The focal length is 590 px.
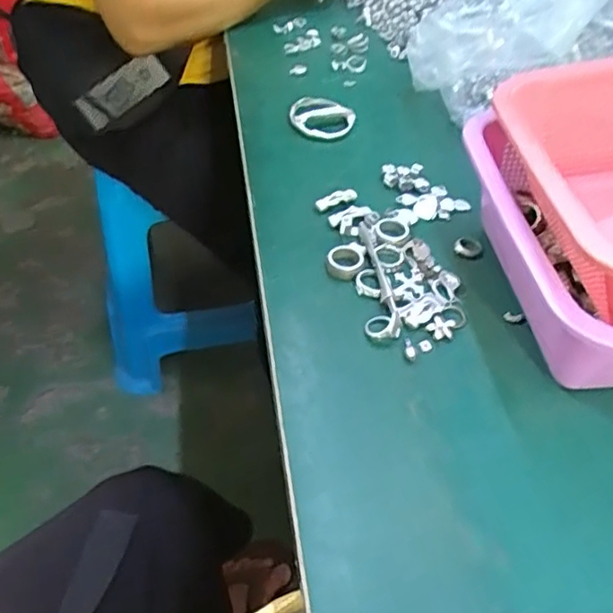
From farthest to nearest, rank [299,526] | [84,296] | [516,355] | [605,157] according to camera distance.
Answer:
[84,296], [605,157], [516,355], [299,526]

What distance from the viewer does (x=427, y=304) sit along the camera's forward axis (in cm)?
39.6

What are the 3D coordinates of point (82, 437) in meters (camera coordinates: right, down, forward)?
(-0.438, 0.256, 1.144)

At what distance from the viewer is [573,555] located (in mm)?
291

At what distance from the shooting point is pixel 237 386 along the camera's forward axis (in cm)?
120.3

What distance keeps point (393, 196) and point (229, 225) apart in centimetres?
48.5

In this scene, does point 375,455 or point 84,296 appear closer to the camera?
point 375,455

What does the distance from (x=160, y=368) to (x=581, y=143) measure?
943 mm

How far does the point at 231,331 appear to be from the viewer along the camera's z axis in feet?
3.746

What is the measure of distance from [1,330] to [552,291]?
4.230 ft

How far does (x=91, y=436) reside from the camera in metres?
1.148

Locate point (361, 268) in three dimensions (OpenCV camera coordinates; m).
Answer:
(0.039, -0.027, 0.414)

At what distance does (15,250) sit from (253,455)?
0.855 metres

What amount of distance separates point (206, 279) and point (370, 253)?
0.925 meters

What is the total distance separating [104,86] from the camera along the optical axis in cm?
76.2

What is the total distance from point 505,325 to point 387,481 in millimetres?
143

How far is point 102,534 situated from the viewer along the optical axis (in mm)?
466

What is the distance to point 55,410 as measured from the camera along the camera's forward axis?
1170 mm

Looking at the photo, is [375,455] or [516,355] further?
[516,355]

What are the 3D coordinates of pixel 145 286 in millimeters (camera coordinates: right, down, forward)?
(-296, -37, 1079)

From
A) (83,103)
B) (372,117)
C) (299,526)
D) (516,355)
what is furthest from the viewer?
(83,103)

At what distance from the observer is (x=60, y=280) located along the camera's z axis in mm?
1407

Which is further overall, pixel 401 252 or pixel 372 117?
pixel 372 117
